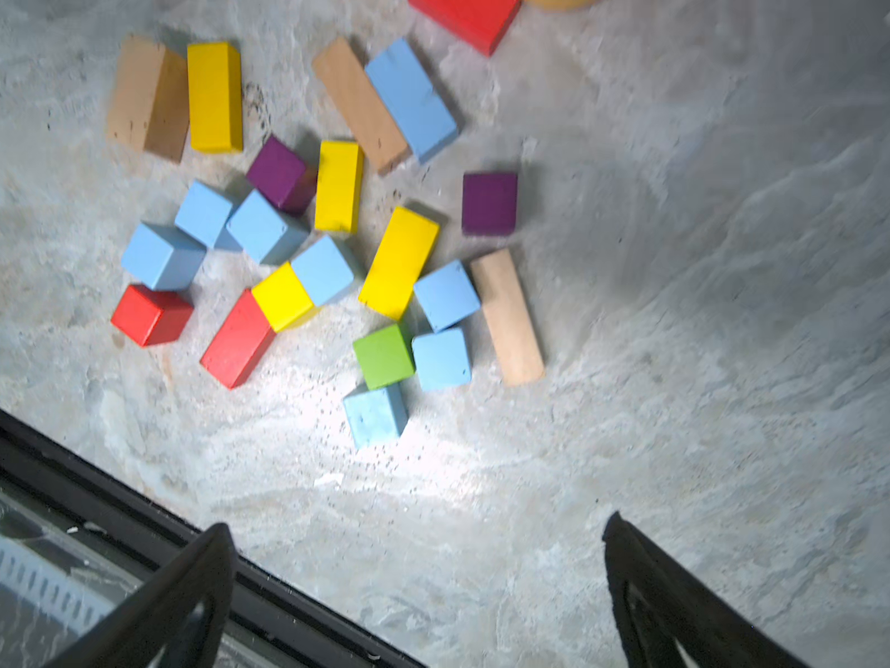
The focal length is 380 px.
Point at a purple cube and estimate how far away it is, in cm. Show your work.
Pixel: (488, 202)
Opposite edges: (463, 203), (517, 204)
Apparent size = sqrt((517 - 463)**2 + (204 - 203)**2) = 54 px
Physical size ~ 2.9 cm
Depth = focal length * physical size / apparent size = 380 * 2.9 / 54 = 20.4 cm
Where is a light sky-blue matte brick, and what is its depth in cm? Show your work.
Pixel: (410, 98)
Opposite edges: (383, 52), (441, 148)
Apparent size = sqrt((441 - 383)**2 + (148 - 52)**2) = 112 px
Physical size ~ 6.3 cm
Depth = focal length * physical size / apparent size = 380 * 6.3 / 112 = 21.4 cm
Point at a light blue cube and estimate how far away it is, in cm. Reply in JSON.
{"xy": [162, 256], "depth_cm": 23.6}
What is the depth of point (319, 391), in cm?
26.2
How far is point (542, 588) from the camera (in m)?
0.253
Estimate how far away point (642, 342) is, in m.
0.230
